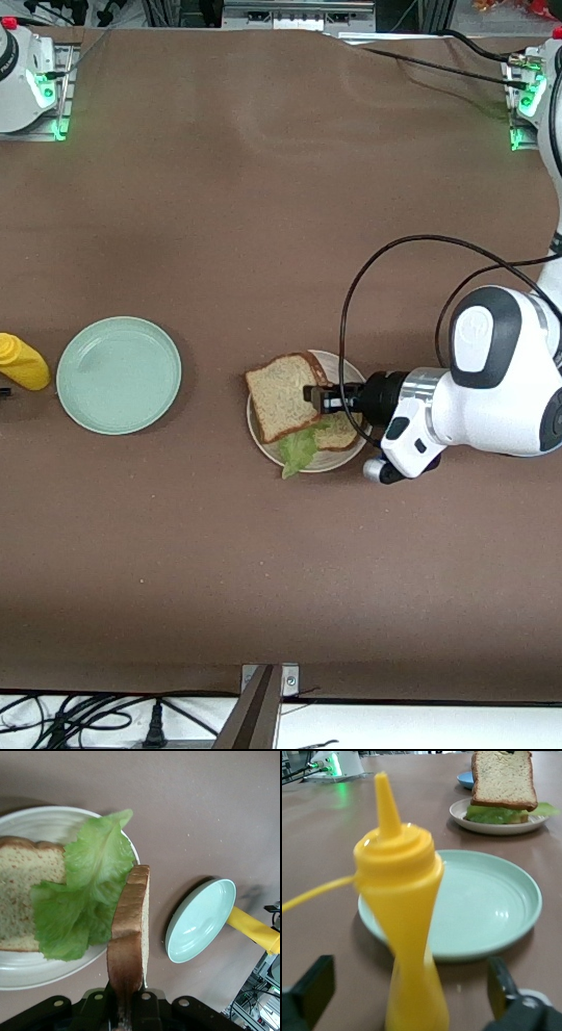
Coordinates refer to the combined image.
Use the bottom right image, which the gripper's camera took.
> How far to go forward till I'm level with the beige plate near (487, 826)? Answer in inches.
About 13.2 in
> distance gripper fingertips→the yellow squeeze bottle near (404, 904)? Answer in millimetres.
About 72 mm
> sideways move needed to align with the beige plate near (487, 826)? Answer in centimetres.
Right by 11.2 cm
